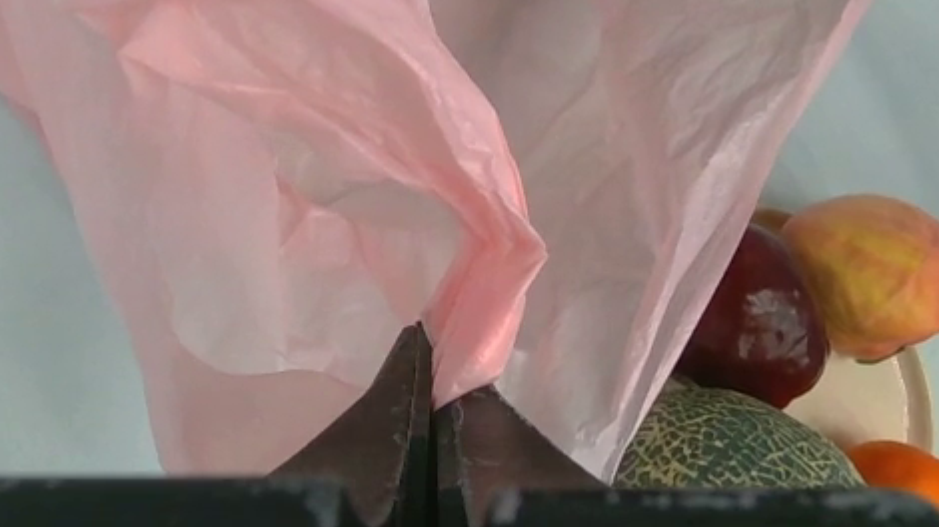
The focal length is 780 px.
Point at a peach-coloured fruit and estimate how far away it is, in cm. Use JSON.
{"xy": [886, 272], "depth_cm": 32.1}
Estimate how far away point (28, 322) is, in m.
0.301
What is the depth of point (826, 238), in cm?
33.6
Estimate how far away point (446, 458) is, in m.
0.088
